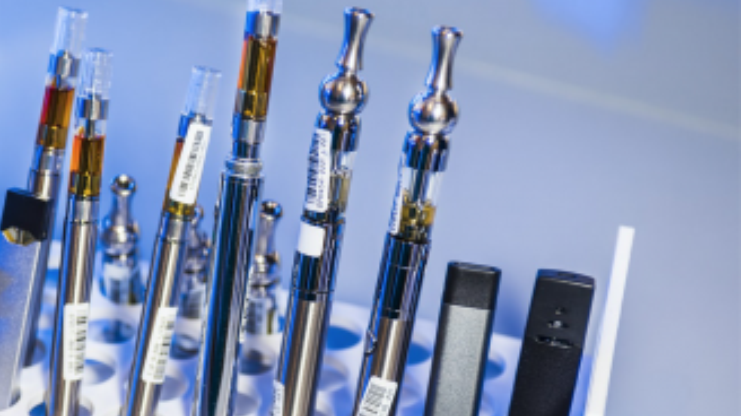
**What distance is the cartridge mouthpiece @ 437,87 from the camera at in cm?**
52.3

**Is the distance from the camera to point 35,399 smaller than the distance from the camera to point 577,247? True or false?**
True

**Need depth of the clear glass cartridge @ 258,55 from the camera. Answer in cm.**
53.6

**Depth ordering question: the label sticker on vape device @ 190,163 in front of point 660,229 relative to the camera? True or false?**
True

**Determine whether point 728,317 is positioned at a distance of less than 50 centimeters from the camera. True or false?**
False

